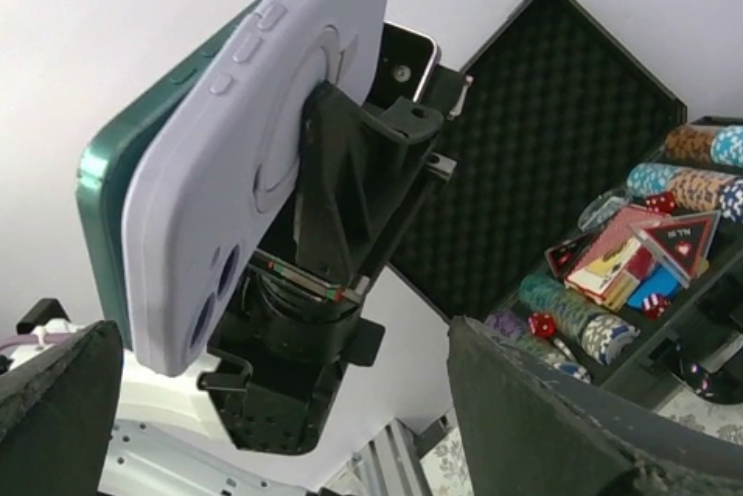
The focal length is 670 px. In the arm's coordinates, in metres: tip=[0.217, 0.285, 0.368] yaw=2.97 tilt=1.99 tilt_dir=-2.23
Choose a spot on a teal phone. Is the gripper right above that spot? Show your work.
Teal phone: pixel (112, 153)
Spot straight below the gripper: (282, 332)
Offset right in the picture ≈ 0.008 m (measured parallel to the ground, though from here the point appears left of the landing spot)
Offset up in the picture ≈ -0.011 m (measured parallel to the ground, though from here the point appears above the landing spot)
Picture right, in the arm's axes = (cos(yaw), sin(yaw)) = (cos(2.97), sin(2.97)) = (-0.985, 0.171)
Picture up, in the arm's axes = (-sin(yaw), cos(yaw)) = (-0.171, -0.985)
Move = offset right * picture right + offset up * picture up = 0.008 * (-0.985, 0.171) + (-0.011) * (-0.171, -0.985) = (-0.006, 0.012) m
Target = tip + move = (0.217, 0.285) + (-0.006, 0.012) = (0.211, 0.297) m
Distance to move = sqrt((-0.006)^2 + 0.012^2) = 0.013 m
Lined up (within 0.02 m)? 0.013 < 0.02, so yes
